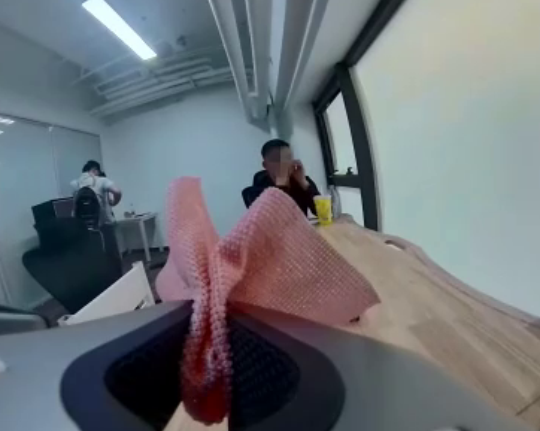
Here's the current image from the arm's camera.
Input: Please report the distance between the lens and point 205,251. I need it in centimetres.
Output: 10.9 cm
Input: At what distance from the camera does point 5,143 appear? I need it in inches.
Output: 52.3 in
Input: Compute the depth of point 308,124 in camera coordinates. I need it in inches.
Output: 93.7 in
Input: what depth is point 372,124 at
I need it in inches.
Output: 57.2 in
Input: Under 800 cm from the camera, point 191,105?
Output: yes
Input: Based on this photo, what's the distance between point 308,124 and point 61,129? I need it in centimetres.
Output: 344.5 cm
